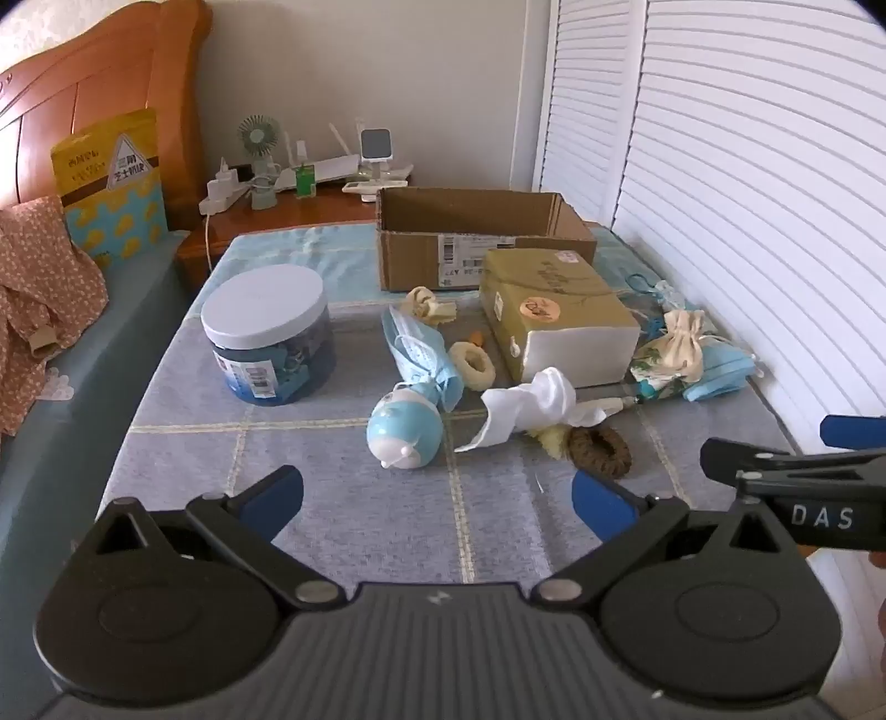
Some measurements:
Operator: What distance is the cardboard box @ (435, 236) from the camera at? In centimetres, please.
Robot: Roughly 37.2 cm.
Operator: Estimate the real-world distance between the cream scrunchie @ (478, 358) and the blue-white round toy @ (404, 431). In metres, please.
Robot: 0.110 m or so.
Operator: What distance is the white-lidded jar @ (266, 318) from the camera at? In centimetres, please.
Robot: Somewhere near 26.4 cm.
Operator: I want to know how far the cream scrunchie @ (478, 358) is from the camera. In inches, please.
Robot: 12.6 in from the camera.
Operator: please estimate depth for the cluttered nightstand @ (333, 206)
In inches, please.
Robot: About 30.4 in from the camera.
